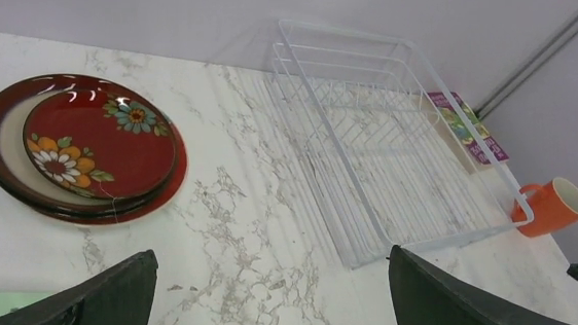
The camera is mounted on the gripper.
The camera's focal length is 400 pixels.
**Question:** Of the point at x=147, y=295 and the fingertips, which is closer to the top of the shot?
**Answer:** The fingertips are nearer the top of the shot than the point at x=147, y=295.

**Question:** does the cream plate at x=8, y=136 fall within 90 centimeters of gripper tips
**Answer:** yep

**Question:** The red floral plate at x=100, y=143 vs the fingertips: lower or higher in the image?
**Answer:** In the image, the red floral plate at x=100, y=143 appears higher than the fingertips.

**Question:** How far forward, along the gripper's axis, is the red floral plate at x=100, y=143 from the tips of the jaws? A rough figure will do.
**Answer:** It's 27 centimeters.

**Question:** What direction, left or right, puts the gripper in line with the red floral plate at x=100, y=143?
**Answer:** Going by the photo, left.

